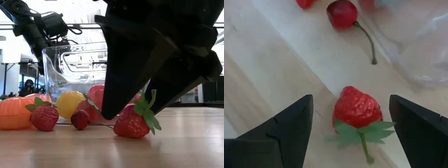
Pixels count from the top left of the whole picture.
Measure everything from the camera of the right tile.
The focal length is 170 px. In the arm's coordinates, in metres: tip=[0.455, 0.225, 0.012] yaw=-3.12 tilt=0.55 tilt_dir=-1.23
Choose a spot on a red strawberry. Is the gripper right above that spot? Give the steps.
Red strawberry: at (356, 108)
Spot straight below the gripper: (356, 101)
Gap right in the picture ≈ 0.001 m
Gap up in the picture ≈ -0.004 m
Picture right, in the arm's axes = (cos(yaw), sin(yaw)) = (cos(-3.12), sin(-3.12)) = (-1.000, -0.022)
Picture up, in the arm's axes = (-sin(yaw), cos(yaw)) = (0.022, -1.000)
Move = gap right × picture right + gap up × picture up = 0.001 × (-1.000, -0.022) + (-0.004) × (0.022, -1.000) = (-0.001, 0.004) m
Goal = tip + move = (0.455, 0.225) + (-0.001, 0.004) = (0.454, 0.229) m
Distance to move = √((-0.001)² + 0.004²) = 0.004 m
Lined up (within 0.02 m)? 0.004 < 0.02, so yes
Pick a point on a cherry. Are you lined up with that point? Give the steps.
Cherry: at (341, 13)
Spot straight below the gripper: (356, 101)
Gap right in the picture ≈ -0.009 m
Gap up in the picture ≈ 0.059 m
Picture right, in the arm's axes = (cos(yaw), sin(yaw)) = (cos(-3.12), sin(-3.12)) = (-1.000, -0.022)
Picture up, in the arm's axes = (-sin(yaw), cos(yaw)) = (0.022, -1.000)
Move = gap right × picture right + gap up × picture up = -0.009 × (-1.000, -0.022) + 0.059 × (0.022, -1.000) = (0.010, -0.059) m
Goal = tip + move = (0.455, 0.225) + (0.010, -0.059) = (0.465, 0.166) m
Distance to move = √(0.010² + (-0.059)²) = 0.060 m
Lined up (within 0.02 m)? 0.060 ≥ 0.02, so no
